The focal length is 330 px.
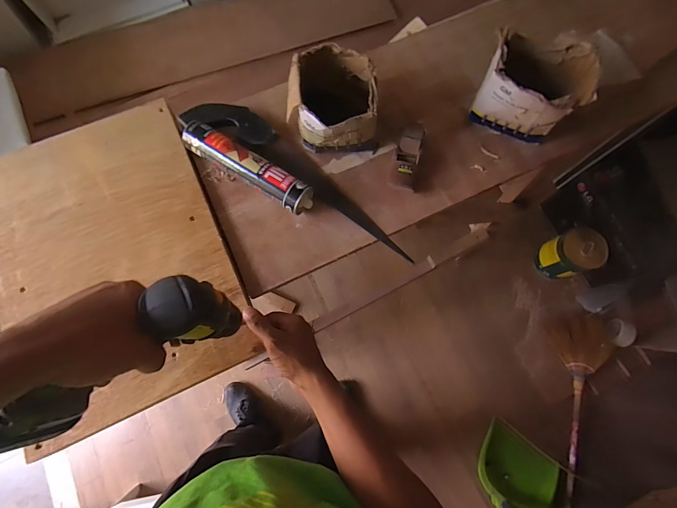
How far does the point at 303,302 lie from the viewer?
4.345 ft

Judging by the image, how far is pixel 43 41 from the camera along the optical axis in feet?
5.24

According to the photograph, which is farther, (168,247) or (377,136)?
(377,136)

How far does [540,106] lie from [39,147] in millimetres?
774

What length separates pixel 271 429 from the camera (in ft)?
3.67

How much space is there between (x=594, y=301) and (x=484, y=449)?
2.226ft

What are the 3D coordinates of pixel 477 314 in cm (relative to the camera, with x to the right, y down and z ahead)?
(53.9, 23.4, 129.6)

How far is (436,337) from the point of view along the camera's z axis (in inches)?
50.97

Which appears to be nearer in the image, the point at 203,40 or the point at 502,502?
the point at 502,502

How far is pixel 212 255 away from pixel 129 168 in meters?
0.20

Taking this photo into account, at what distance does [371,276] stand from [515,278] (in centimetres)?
58.2

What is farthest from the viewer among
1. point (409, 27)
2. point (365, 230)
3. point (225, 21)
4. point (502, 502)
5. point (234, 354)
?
point (225, 21)

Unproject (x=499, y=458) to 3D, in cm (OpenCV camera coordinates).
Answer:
(57.4, 72.7, 118.5)

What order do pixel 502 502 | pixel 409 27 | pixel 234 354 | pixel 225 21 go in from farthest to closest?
pixel 225 21 → pixel 502 502 → pixel 409 27 → pixel 234 354

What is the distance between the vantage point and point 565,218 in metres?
1.30

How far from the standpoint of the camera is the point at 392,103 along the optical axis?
1.880ft

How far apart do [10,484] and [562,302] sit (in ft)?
7.03

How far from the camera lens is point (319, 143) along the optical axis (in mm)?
513

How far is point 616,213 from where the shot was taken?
1.12 metres

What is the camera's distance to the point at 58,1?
1553 mm

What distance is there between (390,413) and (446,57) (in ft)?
3.75

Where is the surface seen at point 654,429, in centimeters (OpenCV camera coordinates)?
(108.4, 60.2, 114.2)

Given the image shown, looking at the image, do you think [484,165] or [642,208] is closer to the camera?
[484,165]
